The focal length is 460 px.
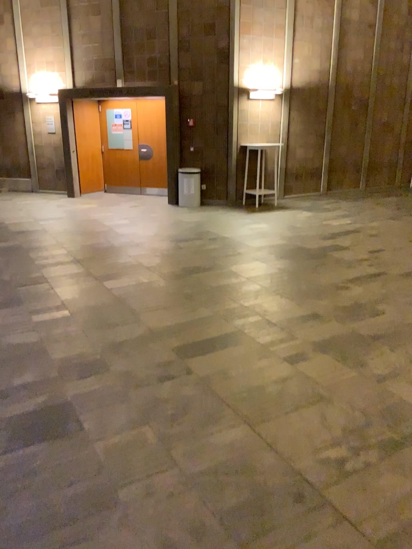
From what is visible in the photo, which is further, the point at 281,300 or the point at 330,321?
the point at 281,300

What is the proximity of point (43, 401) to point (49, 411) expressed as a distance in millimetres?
126

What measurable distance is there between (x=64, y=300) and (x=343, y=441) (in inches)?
106

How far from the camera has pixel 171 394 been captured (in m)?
2.64

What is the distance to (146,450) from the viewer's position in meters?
2.19

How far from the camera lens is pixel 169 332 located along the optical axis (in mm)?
3438

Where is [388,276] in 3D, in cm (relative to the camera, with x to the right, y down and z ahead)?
(184, 8, 458)

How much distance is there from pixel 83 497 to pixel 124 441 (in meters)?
0.37

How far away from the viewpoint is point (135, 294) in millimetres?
4191

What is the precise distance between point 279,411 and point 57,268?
323 centimetres

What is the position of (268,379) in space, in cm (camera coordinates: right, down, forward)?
(39, 68, 280)

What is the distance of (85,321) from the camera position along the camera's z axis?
11.8 ft

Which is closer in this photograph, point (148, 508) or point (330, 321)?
point (148, 508)

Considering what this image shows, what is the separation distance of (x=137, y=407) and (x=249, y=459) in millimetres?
706

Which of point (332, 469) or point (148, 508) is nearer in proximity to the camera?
point (148, 508)

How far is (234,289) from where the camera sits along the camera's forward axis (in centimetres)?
432

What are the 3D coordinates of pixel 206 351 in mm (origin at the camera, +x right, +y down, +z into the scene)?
(6, 575, 3145)

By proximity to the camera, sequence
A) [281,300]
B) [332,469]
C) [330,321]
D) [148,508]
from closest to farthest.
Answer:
[148,508], [332,469], [330,321], [281,300]

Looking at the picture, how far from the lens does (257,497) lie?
6.29 ft

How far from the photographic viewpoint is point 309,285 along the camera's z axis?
14.5ft

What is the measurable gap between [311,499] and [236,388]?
88cm

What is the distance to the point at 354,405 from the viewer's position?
2.55 meters

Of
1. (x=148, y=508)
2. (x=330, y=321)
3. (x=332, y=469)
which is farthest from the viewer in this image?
(x=330, y=321)
